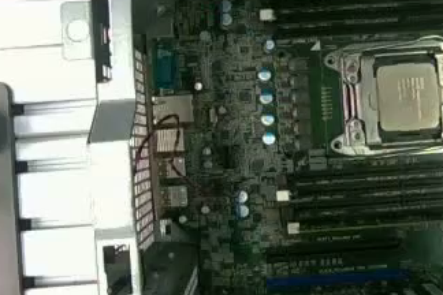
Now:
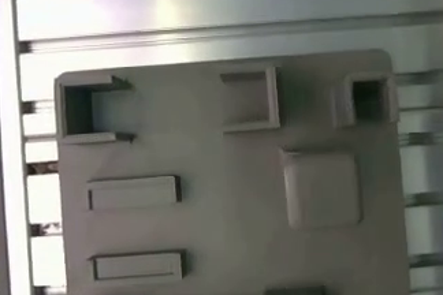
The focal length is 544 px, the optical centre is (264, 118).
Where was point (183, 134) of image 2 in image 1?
out of view
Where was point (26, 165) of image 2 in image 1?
out of view
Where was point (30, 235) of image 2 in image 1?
out of view
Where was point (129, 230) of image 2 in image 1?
out of view
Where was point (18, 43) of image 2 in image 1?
out of view
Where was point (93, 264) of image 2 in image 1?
out of view
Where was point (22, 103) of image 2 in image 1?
out of view
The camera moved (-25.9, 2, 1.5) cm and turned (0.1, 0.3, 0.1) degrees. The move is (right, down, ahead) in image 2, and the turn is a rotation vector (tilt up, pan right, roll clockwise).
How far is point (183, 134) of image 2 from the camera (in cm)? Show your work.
In image 1: out of view, so can't triangulate
Depth by eye: about 34.4 cm
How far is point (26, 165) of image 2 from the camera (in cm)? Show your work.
In image 1: out of view, so can't triangulate
Depth by eye: about 35.1 cm
